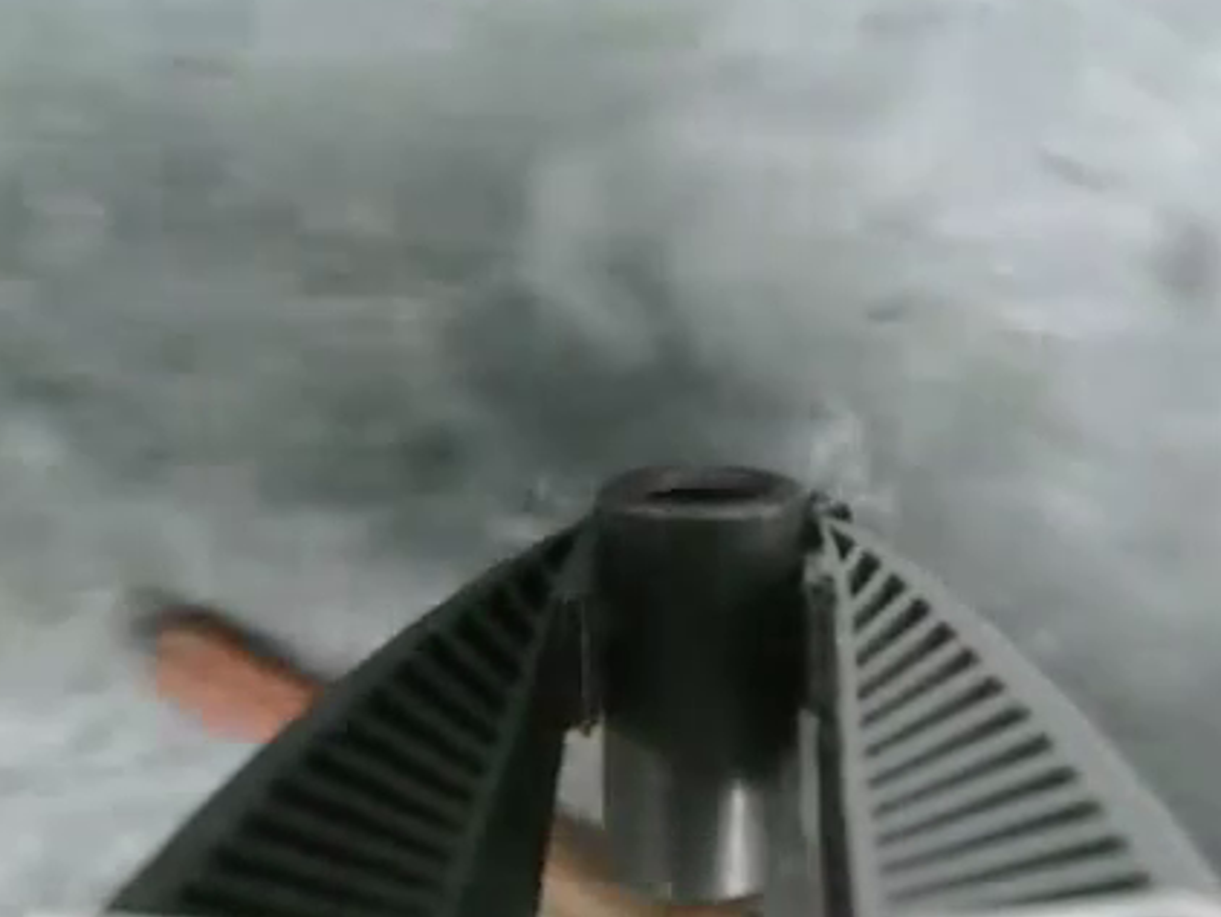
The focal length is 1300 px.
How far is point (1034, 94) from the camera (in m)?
0.142
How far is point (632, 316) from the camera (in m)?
0.140
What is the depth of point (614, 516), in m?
0.115
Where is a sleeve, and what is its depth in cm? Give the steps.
Position in the image: (701, 600)
Edges: (703, 470), (703, 901)
Size in the image = 901 - 470 = 431 px
Real size ≈ 3.8 cm
Depth = focal length * real size / size in the image = 1300 * 3.8 / 431 = 11.5 cm
